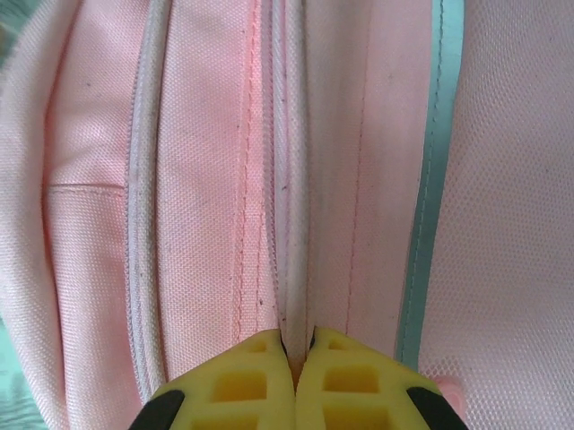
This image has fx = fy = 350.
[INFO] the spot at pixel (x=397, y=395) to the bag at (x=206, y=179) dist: 84 mm
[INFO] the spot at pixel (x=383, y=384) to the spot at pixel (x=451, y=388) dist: 69 mm
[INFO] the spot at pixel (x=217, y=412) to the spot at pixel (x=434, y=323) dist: 86 mm
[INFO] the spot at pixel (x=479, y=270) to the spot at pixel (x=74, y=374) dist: 150 mm
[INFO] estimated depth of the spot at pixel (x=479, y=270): 119 mm
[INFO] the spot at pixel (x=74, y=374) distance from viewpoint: 128 mm
